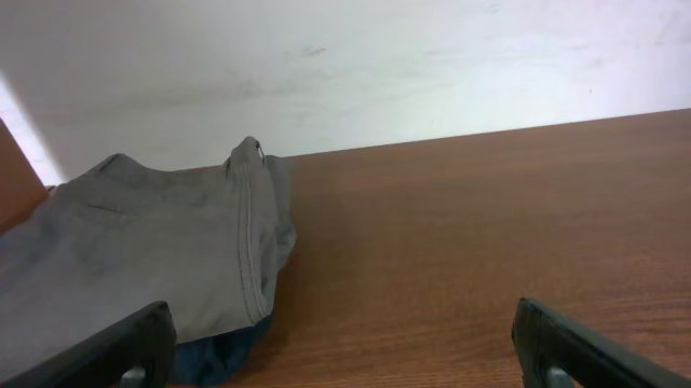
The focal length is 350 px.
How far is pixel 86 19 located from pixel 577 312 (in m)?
0.71

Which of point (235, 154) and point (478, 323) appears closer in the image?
point (478, 323)

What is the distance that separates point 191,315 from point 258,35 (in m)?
0.45

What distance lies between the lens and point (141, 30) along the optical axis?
0.52 metres

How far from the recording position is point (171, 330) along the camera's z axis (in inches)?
3.72

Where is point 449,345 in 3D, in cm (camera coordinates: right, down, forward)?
(8.0, 11.7, 27.1)

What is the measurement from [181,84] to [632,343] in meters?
0.64

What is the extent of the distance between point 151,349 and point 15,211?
0.69 metres

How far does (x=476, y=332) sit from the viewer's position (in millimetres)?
279

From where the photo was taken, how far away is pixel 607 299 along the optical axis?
0.29m

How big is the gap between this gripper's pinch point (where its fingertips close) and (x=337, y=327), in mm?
219

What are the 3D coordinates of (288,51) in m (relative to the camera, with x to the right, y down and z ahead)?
(-0.091, -0.224, 0.544)

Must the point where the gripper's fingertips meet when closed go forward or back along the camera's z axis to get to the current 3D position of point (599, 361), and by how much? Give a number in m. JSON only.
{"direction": "back", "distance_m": 0.031}

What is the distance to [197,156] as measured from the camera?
2.052 feet

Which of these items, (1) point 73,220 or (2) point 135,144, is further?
(2) point 135,144

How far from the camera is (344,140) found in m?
0.62

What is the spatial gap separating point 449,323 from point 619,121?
54.0 centimetres

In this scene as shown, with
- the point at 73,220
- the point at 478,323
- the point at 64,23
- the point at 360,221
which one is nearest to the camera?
the point at 478,323

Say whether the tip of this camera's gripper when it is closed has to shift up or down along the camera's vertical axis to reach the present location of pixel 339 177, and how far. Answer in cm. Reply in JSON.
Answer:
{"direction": "up", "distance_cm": 6.0}

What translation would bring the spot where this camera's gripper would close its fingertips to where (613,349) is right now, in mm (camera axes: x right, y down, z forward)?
(51, -5, -30)

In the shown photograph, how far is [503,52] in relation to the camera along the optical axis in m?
0.56

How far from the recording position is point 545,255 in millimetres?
341

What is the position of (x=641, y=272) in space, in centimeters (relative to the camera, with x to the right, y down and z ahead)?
(26.3, 6.9, 31.0)

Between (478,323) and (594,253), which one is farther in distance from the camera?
(594,253)

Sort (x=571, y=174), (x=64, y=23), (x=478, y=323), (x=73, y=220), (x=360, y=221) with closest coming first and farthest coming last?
1. (x=478, y=323)
2. (x=73, y=220)
3. (x=360, y=221)
4. (x=571, y=174)
5. (x=64, y=23)

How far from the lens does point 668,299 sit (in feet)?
0.93

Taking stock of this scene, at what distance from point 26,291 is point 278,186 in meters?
0.21
